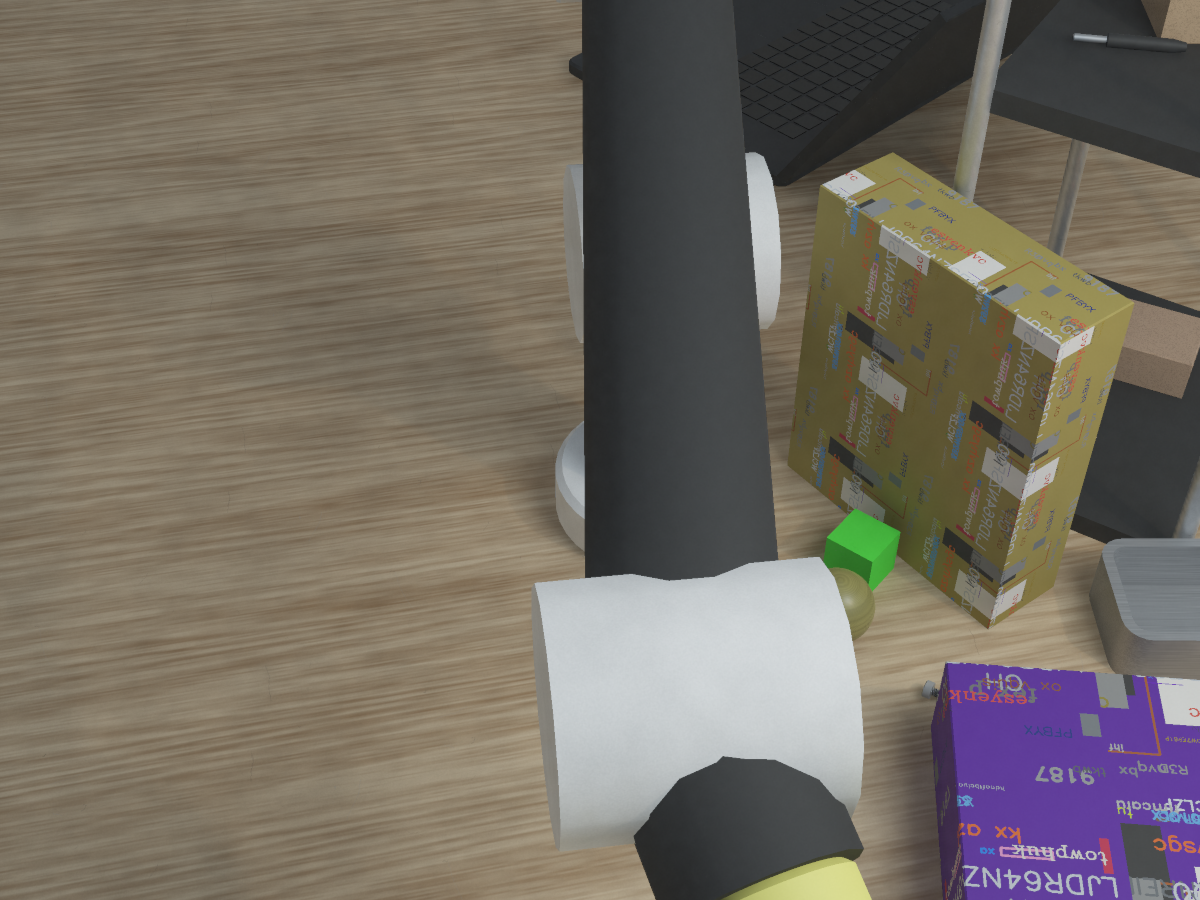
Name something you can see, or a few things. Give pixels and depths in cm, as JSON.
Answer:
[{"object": "plug", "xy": [1135, 42], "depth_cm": 88.5}]

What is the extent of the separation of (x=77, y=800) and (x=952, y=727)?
445 mm

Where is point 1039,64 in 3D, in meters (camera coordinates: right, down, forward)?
(0.231, -0.203, 0.879)

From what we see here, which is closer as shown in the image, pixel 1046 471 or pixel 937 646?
pixel 1046 471

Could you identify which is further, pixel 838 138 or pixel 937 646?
pixel 838 138

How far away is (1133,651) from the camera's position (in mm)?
904

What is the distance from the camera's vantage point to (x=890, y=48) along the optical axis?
140.1 centimetres

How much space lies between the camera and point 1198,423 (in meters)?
1.06

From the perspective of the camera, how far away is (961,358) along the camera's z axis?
34.09 inches

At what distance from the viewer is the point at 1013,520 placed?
88.6cm

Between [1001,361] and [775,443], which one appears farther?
[775,443]

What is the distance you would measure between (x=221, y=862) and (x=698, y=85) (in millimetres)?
443

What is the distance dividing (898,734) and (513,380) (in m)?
0.36

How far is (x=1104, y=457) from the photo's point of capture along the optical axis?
1.03 m

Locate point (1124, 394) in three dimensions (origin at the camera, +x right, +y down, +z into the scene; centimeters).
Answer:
(33.8, -3.6, 107.6)

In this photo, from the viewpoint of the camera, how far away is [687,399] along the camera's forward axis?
61.9 cm

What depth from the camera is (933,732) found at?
0.88 meters

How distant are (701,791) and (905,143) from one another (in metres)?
0.88
